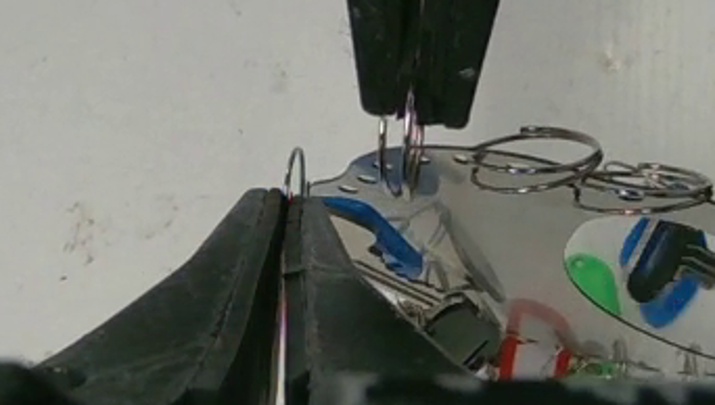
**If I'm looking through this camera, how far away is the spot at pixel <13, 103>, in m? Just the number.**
0.519

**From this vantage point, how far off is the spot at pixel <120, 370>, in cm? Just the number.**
7.7

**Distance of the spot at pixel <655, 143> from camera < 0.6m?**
Yep

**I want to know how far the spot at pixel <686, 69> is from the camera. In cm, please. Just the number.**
34.9

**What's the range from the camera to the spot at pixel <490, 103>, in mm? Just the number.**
382

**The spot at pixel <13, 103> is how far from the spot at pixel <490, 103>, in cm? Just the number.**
29.2

